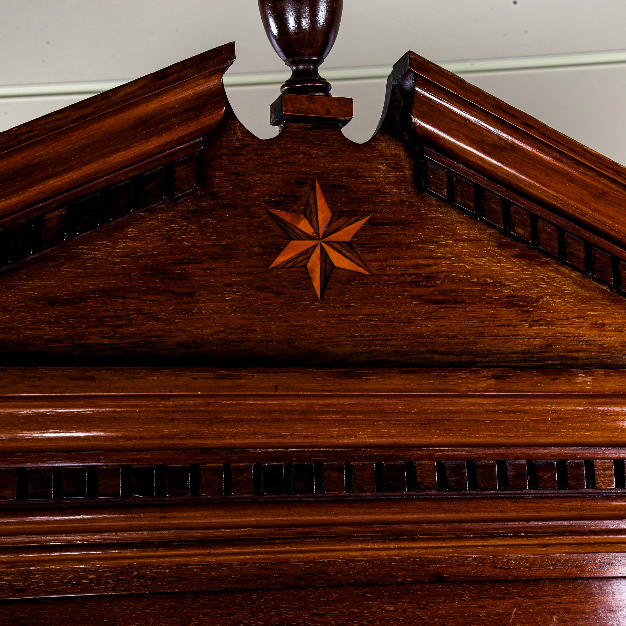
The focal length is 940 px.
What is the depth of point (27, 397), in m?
0.547
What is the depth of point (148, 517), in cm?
55.8
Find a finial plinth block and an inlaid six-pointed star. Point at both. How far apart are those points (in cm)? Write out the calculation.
Finial plinth block: at (310, 109), depth ≈ 58.1 cm
Inlaid six-pointed star: at (318, 240), depth ≈ 58.7 cm
Difference in the image plane ≈ 8.1 cm
Depth difference = 58.7 - 58.1 = 0.6 cm
Total distance = sqrt(difference in the image plane^2 + depth difference^2) = sqrt(8.1^2 + 0.6^2) = 8.1 cm
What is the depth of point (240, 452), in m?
0.564
